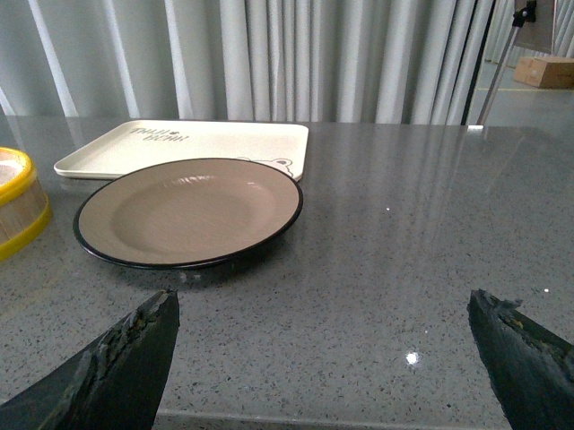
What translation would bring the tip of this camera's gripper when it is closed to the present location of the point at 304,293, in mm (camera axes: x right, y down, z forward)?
(8, 43, 218)

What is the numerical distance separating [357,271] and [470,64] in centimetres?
59.2

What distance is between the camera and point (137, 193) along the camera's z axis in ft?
1.326

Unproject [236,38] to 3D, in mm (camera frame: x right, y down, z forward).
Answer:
(-102, -364, 710)

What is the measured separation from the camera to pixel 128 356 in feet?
0.241

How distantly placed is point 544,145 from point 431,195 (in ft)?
1.118

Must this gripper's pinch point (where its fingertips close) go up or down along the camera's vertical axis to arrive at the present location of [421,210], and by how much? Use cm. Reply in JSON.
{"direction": "up", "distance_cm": 3.5}

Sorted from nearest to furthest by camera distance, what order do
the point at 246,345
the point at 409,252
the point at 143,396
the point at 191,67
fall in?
the point at 143,396, the point at 246,345, the point at 409,252, the point at 191,67

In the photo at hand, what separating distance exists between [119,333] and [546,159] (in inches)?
27.97

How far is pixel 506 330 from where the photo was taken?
85mm

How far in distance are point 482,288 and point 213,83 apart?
2.251ft

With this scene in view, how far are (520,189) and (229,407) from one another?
19.00 inches

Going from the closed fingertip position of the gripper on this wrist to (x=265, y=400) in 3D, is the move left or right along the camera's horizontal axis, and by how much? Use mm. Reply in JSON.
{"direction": "left", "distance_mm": 22}

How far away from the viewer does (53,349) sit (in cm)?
26.7

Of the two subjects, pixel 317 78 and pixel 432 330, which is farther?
pixel 317 78

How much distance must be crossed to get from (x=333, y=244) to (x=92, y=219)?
0.242 m

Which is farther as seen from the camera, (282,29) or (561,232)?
(282,29)

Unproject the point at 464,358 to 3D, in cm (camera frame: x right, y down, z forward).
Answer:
(12.9, 10.2, 25.8)

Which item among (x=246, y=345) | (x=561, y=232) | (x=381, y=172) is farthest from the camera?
(x=381, y=172)

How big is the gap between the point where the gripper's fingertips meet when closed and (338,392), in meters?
0.166

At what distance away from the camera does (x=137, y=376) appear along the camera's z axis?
78 millimetres

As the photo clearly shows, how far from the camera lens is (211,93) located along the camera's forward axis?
0.797 metres

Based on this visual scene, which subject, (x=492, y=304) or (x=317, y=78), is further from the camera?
(x=317, y=78)

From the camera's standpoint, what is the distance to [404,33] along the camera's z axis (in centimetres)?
68.7

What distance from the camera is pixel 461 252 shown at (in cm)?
37.2

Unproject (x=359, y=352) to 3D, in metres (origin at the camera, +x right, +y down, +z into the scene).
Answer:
(0.053, 0.098, 0.263)

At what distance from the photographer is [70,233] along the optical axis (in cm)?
40.5
